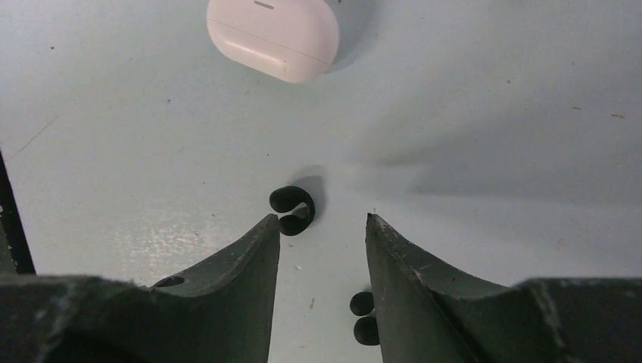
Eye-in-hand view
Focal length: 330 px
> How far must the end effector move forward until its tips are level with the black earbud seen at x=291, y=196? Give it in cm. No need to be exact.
2 cm
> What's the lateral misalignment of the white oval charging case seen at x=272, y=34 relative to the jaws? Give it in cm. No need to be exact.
2 cm to the left
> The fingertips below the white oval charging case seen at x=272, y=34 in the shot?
Yes
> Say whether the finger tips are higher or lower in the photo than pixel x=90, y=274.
Higher
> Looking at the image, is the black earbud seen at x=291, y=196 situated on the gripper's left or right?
Left
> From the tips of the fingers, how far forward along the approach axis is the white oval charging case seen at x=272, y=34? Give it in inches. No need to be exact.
2 in
